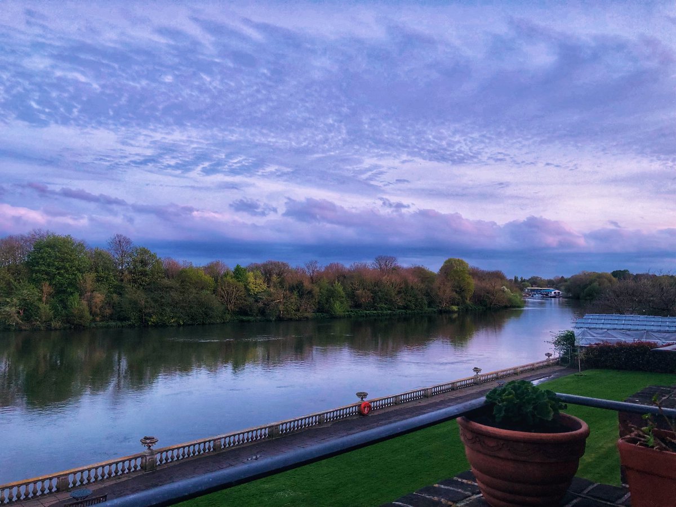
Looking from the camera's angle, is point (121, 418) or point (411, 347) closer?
point (121, 418)

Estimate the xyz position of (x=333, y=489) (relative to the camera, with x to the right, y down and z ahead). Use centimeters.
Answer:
(-9, 522, 1065)

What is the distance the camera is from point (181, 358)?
34.0m

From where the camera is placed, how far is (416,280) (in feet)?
257

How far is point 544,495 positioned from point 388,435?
1.07 metres

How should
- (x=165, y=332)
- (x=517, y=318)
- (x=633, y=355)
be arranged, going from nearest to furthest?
(x=633, y=355) → (x=165, y=332) → (x=517, y=318)

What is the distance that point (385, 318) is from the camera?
224 ft

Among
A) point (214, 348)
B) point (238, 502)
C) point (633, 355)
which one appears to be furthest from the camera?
point (214, 348)

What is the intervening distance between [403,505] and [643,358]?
89.6 ft

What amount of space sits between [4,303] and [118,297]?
10.2 metres

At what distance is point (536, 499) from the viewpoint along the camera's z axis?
242 centimetres

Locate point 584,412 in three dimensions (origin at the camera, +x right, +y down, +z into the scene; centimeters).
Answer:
(772, 499, 1510)

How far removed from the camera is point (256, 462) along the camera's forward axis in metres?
1.56

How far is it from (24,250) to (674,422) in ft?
208

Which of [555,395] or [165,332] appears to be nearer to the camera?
[555,395]

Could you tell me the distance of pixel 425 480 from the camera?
35.1ft

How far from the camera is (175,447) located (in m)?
14.3

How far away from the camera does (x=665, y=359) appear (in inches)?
958

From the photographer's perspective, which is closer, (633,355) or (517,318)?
(633,355)

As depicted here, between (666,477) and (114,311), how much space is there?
185ft

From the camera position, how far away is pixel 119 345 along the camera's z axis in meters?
39.2

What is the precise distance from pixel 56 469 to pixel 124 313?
3929 cm

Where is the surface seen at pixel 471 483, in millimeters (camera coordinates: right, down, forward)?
(851, 1461, 3066)
